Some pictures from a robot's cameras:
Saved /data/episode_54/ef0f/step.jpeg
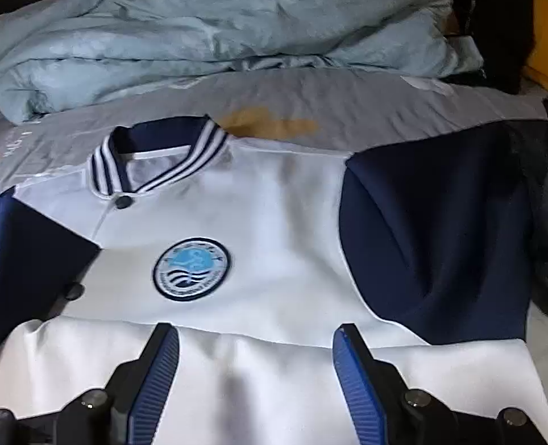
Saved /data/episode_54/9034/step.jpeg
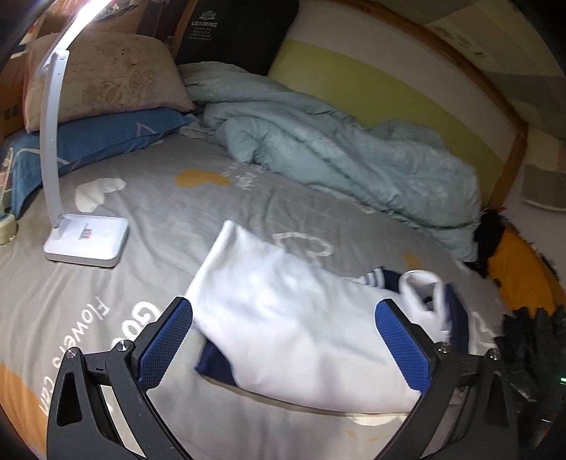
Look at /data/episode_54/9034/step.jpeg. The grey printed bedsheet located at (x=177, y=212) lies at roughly 34 centimetres from the camera.
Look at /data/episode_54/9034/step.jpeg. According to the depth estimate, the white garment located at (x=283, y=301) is 22 centimetres from the camera.
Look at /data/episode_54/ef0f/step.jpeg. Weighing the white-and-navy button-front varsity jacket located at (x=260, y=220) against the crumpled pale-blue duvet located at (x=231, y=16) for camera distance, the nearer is the white-and-navy button-front varsity jacket.
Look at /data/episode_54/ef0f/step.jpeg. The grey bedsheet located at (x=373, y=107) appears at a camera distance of 45 centimetres.
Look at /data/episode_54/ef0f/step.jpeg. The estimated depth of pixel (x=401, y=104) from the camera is 46 centimetres.
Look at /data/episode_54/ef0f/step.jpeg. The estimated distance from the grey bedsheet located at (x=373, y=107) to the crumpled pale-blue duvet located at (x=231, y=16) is 33 centimetres.
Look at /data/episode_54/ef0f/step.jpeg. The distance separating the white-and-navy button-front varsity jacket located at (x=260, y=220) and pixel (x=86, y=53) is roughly 57 centimetres.
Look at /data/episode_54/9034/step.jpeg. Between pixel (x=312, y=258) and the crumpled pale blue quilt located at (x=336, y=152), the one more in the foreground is pixel (x=312, y=258).
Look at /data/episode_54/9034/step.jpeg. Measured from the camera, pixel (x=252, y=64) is 74 centimetres away.
